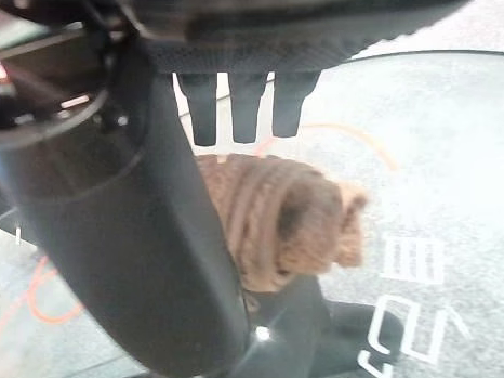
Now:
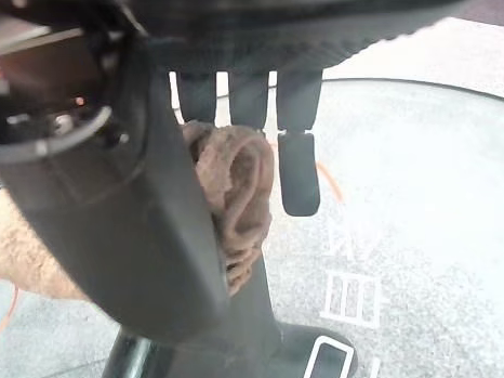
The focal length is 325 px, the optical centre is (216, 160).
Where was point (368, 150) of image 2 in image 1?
[415, 120]
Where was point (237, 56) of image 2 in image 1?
on the gripper
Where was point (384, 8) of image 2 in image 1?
on the gripper
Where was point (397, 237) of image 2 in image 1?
[453, 200]
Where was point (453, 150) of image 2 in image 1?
out of view
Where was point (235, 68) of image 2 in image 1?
on the gripper
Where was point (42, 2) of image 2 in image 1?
on the gripper
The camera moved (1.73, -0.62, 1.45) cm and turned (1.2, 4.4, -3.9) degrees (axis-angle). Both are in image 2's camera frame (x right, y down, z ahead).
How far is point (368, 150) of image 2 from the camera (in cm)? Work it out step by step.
Same point in image 1: (415, 120)
Lens distortion: small
Without the rotation = (415, 120) rotated by (-1.2, -4.4, 3.9) degrees = (384, 141)
Parallax in x = 384 - 368 = 16 px
Pixels from centre = 384 - 216 = 168 px
Depth = (focal length * move right - pixels from centre * move ahead) / parallax = (325 * 1.73 - 168 * 1.45) / 16 = (562.25 - 243.6) / 16 = 318.65 / 16 = 19.9 cm
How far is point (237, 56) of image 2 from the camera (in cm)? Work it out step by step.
Same point in image 1: it moves with the camera, so can't triangulate
Depth by eye ≈ 6.6 cm
